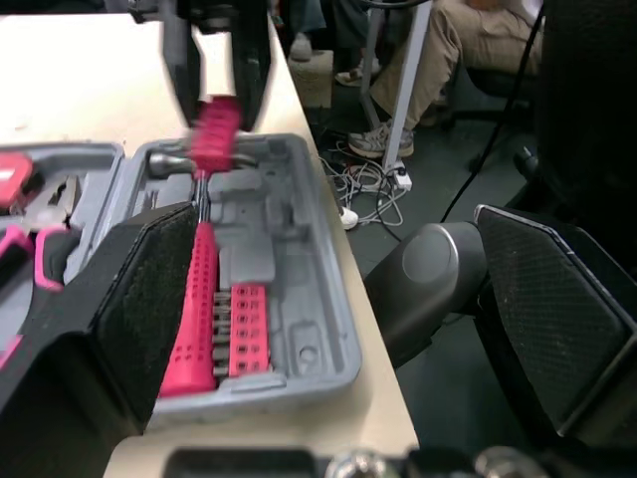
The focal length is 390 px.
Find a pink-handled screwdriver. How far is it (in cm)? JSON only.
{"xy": [189, 372], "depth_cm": 16.2}
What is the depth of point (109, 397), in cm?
6.2
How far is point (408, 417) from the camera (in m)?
0.170
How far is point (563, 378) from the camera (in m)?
0.067
